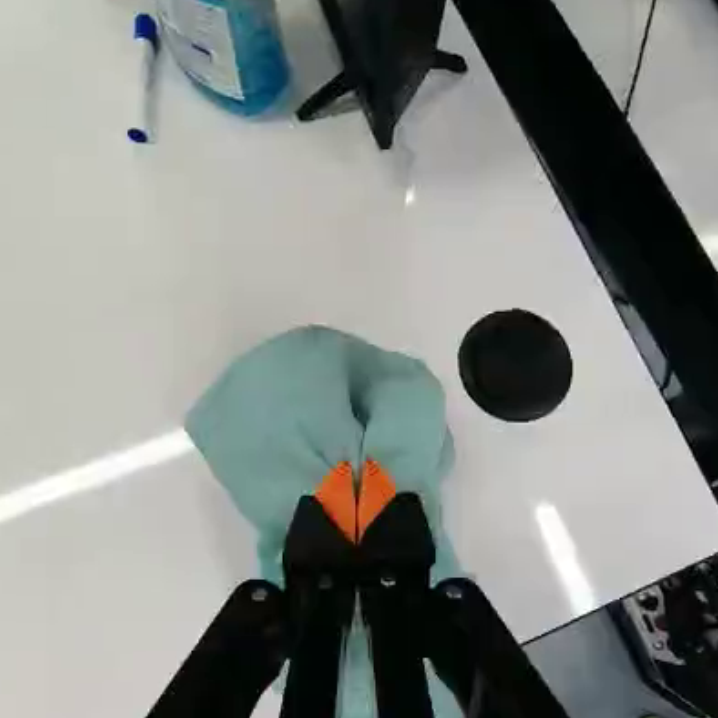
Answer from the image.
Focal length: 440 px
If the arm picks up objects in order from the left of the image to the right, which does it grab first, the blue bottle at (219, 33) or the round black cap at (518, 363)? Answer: the blue bottle
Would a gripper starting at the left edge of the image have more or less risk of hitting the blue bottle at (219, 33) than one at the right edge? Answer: more
